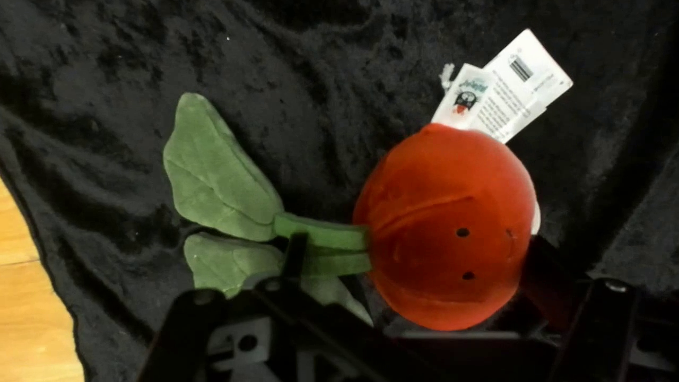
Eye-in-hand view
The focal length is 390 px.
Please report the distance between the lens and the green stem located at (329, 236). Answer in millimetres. roughly 156 mm
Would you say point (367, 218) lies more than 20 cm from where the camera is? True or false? false
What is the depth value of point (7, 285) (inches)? roughly 10 in
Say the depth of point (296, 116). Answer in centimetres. roughly 19 cm
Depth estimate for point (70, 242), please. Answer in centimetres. roughly 23 cm
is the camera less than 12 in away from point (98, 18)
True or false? true
